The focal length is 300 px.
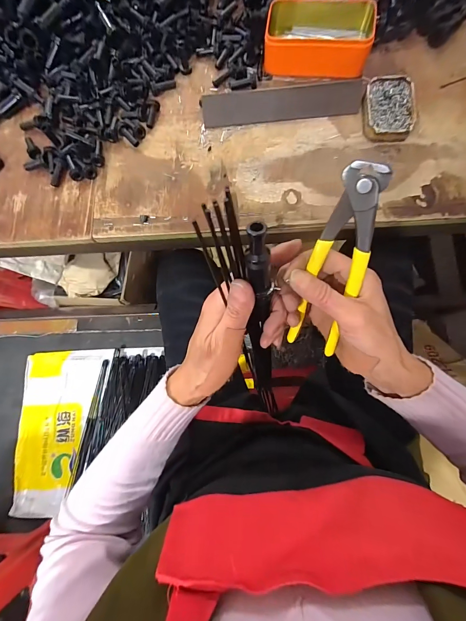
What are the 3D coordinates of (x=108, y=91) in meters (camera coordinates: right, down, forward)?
(-0.184, -0.323, 0.434)

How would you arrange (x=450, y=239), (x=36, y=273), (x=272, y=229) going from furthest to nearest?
(x=450, y=239)
(x=36, y=273)
(x=272, y=229)

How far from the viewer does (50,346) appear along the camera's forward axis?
1.14 meters

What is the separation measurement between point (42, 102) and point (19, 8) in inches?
4.88

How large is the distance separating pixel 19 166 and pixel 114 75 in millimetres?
194

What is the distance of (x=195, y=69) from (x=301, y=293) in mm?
427

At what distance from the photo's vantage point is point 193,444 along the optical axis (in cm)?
43.6

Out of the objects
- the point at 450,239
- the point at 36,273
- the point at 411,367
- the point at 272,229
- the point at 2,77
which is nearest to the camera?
the point at 411,367

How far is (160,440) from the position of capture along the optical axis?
28.9 cm

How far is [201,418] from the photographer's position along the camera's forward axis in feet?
1.39

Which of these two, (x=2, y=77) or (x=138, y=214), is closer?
(x=138, y=214)

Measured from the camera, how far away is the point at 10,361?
1134 millimetres

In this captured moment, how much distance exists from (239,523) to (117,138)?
0.49m

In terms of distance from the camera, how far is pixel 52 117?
43.6cm

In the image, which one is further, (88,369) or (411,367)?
(88,369)

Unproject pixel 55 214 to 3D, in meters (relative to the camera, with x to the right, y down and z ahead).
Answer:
(-0.251, -0.136, 0.418)

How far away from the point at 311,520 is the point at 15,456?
1.22m

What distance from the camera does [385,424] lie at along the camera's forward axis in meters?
0.42

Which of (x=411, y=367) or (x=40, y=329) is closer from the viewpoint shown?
(x=411, y=367)

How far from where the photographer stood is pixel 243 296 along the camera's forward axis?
0.726ft

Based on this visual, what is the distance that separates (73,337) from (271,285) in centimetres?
113.0

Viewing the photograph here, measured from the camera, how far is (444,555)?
181mm

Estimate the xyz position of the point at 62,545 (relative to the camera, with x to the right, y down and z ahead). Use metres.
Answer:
(-0.171, 0.236, 0.296)
